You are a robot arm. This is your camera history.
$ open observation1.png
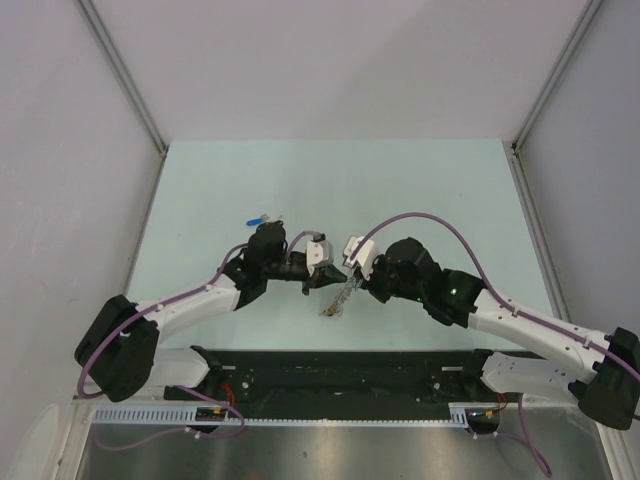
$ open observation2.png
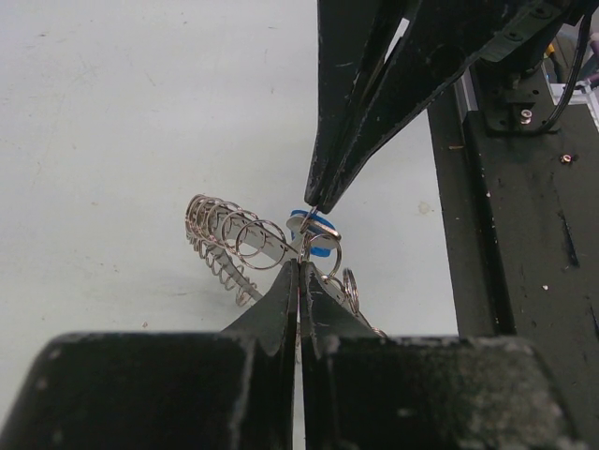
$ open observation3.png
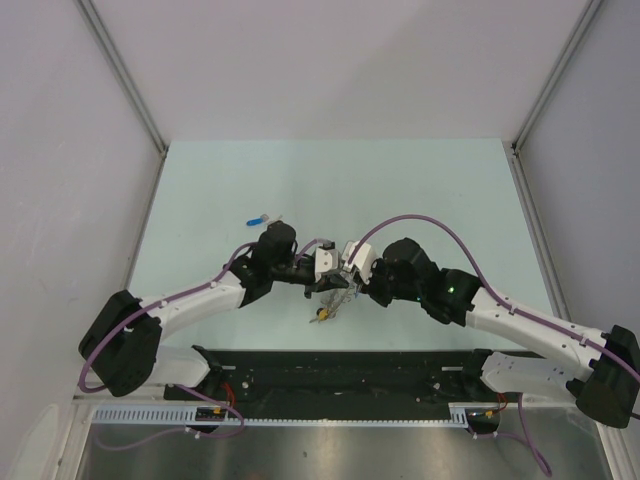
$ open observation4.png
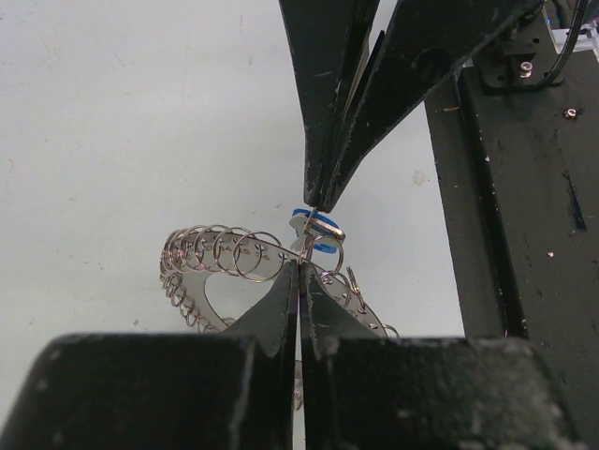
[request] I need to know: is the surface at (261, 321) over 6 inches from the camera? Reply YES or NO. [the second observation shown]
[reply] NO
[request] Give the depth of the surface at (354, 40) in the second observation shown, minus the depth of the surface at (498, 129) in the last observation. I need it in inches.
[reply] -8.7 inches
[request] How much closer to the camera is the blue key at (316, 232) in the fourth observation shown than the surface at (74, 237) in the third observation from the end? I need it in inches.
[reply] 6.7 inches
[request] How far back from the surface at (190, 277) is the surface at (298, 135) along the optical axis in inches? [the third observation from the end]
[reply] ~2.3 inches
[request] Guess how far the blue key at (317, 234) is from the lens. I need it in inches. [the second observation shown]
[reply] ~6.3 inches
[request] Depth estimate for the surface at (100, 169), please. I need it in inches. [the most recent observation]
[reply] ~13.2 inches
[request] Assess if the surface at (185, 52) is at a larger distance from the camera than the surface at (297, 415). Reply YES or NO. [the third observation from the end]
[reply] YES
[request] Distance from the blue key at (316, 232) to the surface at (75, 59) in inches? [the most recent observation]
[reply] ~15.1 inches
